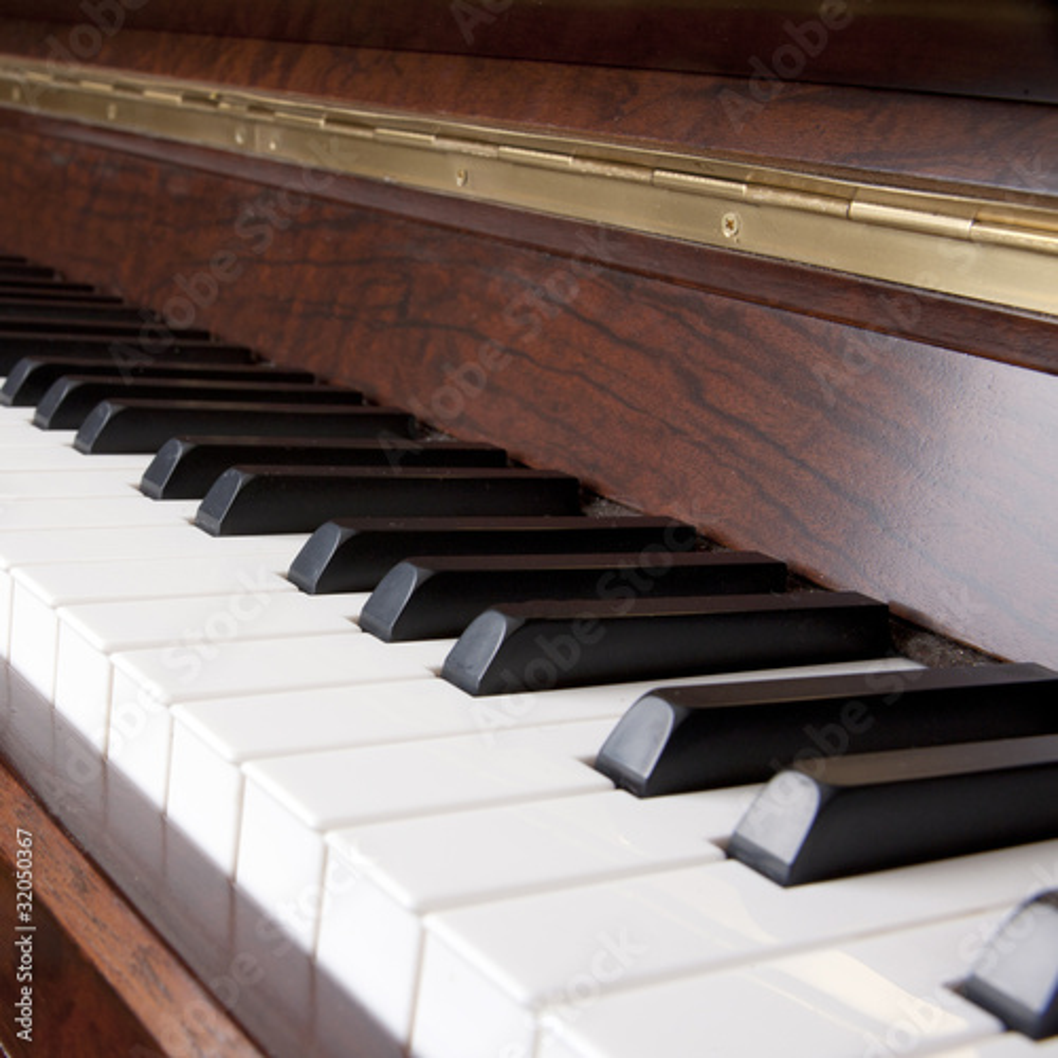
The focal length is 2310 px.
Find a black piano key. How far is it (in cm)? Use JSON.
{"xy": [659, 640], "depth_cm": 44.0}
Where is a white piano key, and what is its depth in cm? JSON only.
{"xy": [367, 722], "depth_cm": 39.8}
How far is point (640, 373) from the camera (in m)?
0.55
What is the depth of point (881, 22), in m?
0.45
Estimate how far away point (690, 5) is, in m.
0.50
